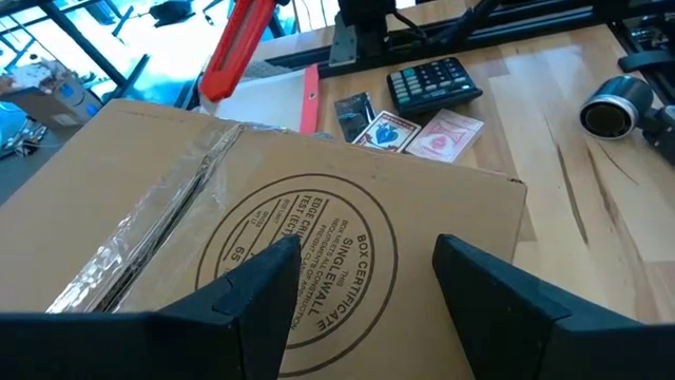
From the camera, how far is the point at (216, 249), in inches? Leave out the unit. 5.5
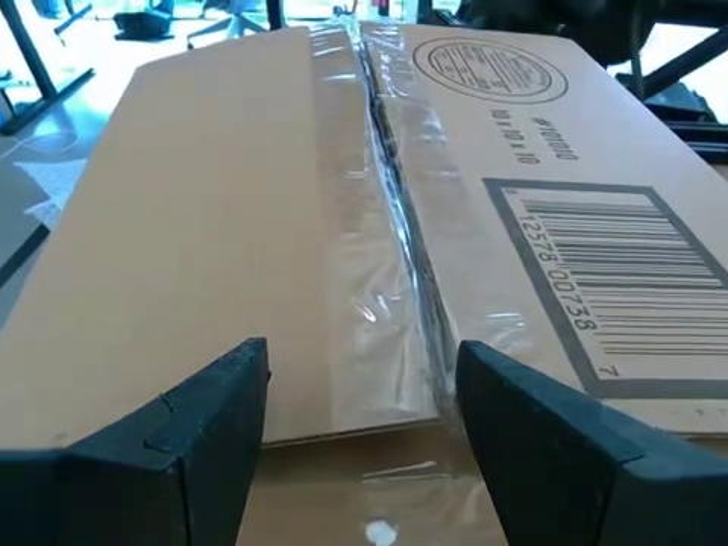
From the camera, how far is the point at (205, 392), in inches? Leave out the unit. 2.9
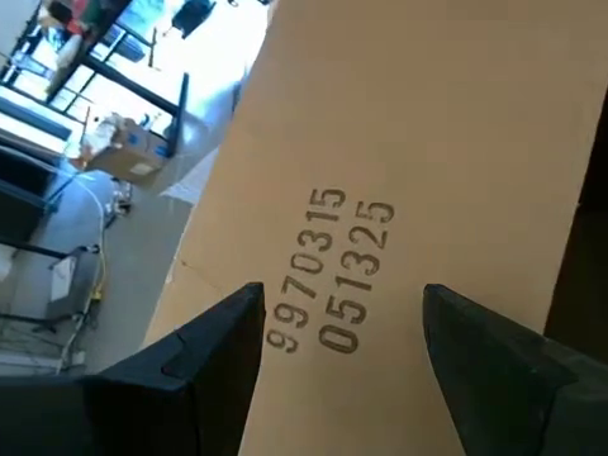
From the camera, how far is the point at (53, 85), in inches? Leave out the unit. 86.0
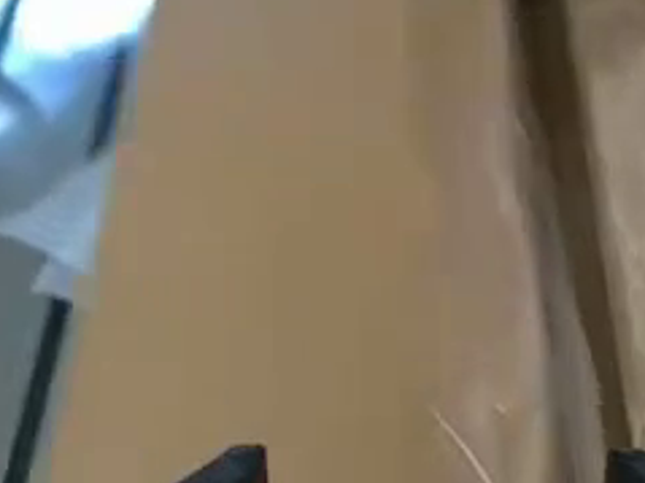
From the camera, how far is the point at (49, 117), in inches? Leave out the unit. 103.5
